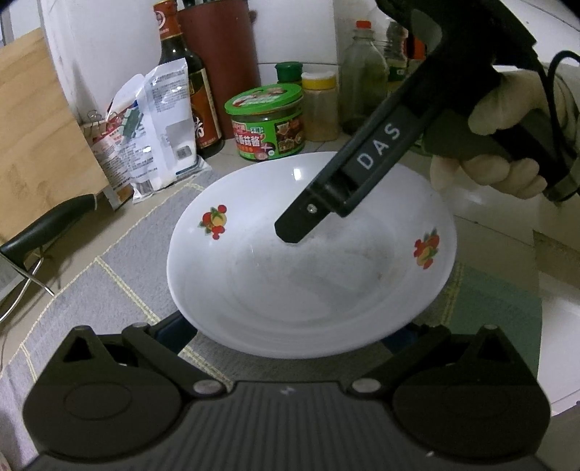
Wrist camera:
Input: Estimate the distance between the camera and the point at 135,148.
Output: I'd estimate 277 mm.
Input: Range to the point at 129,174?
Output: Estimated at 302 mm.
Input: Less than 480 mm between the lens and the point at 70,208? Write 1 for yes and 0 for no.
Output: 1
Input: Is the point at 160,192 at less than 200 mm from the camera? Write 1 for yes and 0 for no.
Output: 0
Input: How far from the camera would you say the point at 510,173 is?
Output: That's 115 mm.
